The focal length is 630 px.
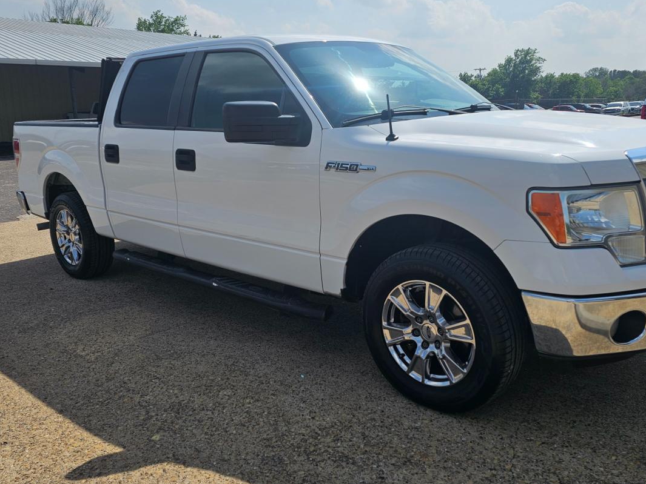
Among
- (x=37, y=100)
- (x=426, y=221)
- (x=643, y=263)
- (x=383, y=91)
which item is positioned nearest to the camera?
(x=643, y=263)

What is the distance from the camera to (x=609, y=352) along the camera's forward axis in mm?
2716

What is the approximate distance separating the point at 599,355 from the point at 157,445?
2.07 metres

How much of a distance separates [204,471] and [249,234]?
1572mm

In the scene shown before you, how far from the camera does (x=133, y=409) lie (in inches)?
133

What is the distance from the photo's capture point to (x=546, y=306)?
2710mm

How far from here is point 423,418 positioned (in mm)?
3147

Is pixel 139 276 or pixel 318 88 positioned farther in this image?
pixel 139 276

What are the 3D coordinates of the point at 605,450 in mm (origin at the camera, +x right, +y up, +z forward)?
(1268, -935, 2804)

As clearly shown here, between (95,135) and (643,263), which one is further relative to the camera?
(95,135)

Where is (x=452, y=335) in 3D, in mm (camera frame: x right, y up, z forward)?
(627, -455, 3037)

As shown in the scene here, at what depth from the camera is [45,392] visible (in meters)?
3.59

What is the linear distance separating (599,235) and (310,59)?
206 centimetres

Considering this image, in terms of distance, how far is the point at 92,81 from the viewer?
25716 millimetres

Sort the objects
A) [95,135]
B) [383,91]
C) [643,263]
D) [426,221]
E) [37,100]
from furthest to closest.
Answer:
[37,100] → [95,135] → [383,91] → [426,221] → [643,263]

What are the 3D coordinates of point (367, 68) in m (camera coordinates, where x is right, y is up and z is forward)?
(0.28, 1.11, 3.97)

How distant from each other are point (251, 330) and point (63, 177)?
8.95 ft

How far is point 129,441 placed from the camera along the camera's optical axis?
10.0ft

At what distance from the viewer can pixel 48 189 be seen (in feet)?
19.7

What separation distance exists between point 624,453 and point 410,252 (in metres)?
1.31

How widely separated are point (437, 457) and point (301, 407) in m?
0.81

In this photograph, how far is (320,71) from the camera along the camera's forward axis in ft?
12.4
